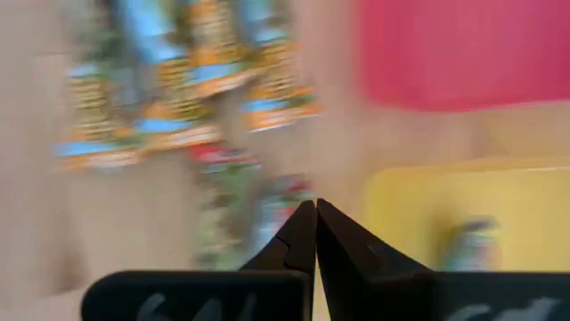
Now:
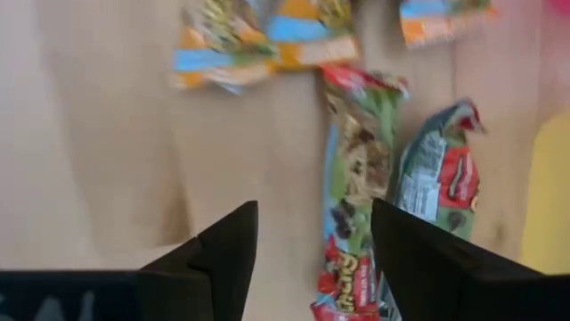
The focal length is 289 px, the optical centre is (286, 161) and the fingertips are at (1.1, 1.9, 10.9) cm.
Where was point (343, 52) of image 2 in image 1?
[205, 136]
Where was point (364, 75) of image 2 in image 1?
[224, 151]
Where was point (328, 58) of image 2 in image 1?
[193, 141]
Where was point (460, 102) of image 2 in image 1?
[292, 176]
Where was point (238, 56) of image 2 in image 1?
[114, 146]
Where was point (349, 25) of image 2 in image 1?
[209, 116]
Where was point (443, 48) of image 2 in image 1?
[286, 130]
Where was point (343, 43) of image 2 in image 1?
[205, 129]
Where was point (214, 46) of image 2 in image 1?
[93, 140]
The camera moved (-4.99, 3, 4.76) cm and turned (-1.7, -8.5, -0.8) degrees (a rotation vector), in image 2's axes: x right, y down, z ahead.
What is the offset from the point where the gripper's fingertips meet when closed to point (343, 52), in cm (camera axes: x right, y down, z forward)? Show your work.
In image 1: (205, 136)
Lens distortion: small
Without the rotation = (205, 136) rotated by (1.7, 8.5, 0.8) degrees = (250, 127)
Disparity in x = 250 − 343 = -93 px
Pixels from centre = 250 − 286 = -36 px
Depth = (focal length × move right − pixels from centre × move ahead) ÷ disparity = (289 × (-4.99) − (-36) × 4.76) ÷ (-93) = (-1442.11 − (-171.36)) ÷ (-93) = -1270.75 ÷ (-93) = 13.7 cm
Right of the camera = (x − centre x) × depth ÷ focal length = (343 − 286) × 13.7 ÷ 289 = 2.7 cm
Down from the camera = (y − centre y) × depth ÷ focal length = (52 − 161) × 13.7 ÷ 289 = -5.2 cm
From the fingertips = (right, down, depth) − fingertips = (2.7, -5.2, 13.7) − (1.1, 1.9, 10.9) = (1.6, -7.1, 2.8) cm
Between the fingers? no
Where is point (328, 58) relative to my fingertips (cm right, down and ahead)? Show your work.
In image 1: (193, 141)
Lens distortion: small
Without the rotation = (193, 141) rotated by (1.7, 8.5, 0.8) degrees = (239, 132)
Disparity in x = 239 − 328 = -89 px
Pixels from centre = 239 − 286 = -47 px
Depth = (focal length × move right − pixels from centre × move ahead) ÷ disparity = (289 × (-4.99) − (-47) × 4.76) ÷ (-89) = (-1442.11 − (-223.72)) ÷ (-89) = -1218.39 ÷ (-89) = 13.7 cm
Right of the camera = (x − centre x) × depth ÷ focal length = (328 − 286) × 13.7 ÷ 289 = 2.0 cm
Down from the camera = (y − centre y) × depth ÷ focal length = (58 − 161) × 13.7 ÷ 289 = -4.9 cm
From the fingertips = (right, down, depth) − fingertips = (2.0, -4.9, 13.7) − (1.1, 1.9, 10.9) = (0.9, -6.8, 2.8) cm
Between the fingers? no
